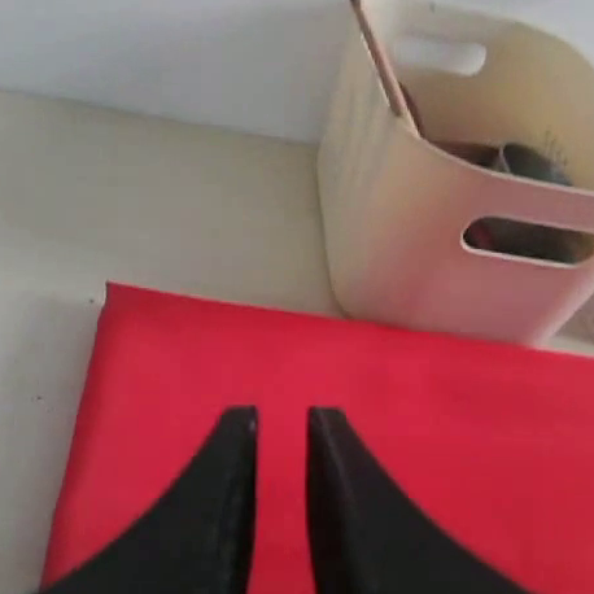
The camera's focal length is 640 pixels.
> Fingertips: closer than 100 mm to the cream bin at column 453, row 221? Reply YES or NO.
NO
